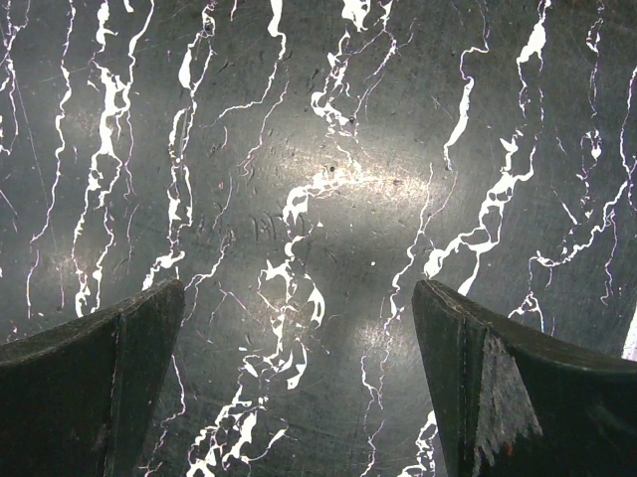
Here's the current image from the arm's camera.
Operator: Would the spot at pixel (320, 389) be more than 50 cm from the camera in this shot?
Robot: No.
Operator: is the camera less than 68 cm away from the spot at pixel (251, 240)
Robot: Yes.
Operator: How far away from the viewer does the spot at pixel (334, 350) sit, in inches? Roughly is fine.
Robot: 11 in.
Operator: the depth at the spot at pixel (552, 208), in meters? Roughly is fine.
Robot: 0.27 m.
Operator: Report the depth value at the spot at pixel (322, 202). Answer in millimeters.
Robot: 280 mm.
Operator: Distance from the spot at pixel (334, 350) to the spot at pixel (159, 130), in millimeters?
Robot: 206 mm.
